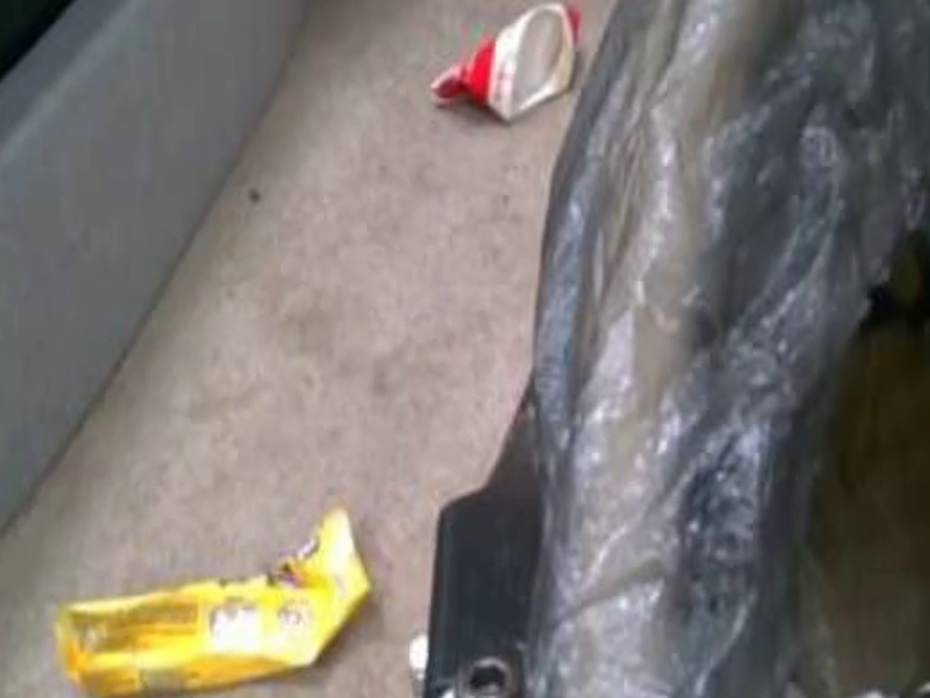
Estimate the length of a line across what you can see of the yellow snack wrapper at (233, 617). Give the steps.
Actual span ≈ 19.0 cm
Edge pixels: (69, 676), (366, 571)
Apparent span = sqrt((366 - 69)^2 + (676 - 571)^2) = 315 px
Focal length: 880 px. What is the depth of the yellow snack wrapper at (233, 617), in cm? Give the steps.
Distance = focal length * actual span / apparent span = 880 * 19.0 / 315 = 53.1 cm
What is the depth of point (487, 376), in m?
0.69
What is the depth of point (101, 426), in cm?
69.8
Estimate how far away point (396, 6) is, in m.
1.06
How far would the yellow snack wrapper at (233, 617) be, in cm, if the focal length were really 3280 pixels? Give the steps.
Distance = focal length * actual span / apparent span = 3280 * 19.0 / 315 = 197.8 cm
